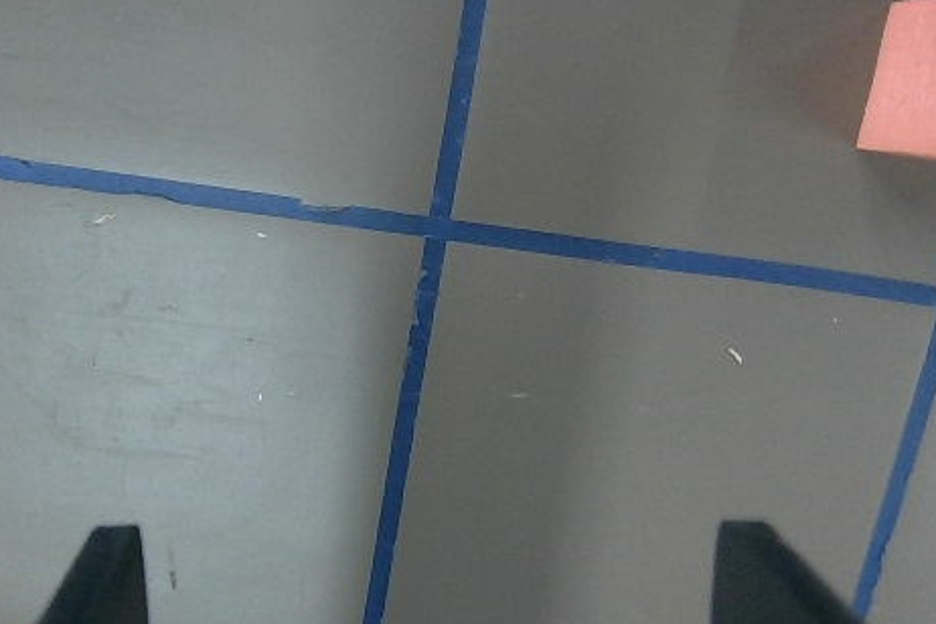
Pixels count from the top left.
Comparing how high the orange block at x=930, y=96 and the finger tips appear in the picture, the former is higher.
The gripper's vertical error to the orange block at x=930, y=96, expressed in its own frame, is 7.9 centimetres up.
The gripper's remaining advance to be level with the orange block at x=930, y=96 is 24.2 centimetres.
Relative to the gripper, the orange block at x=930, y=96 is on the right.
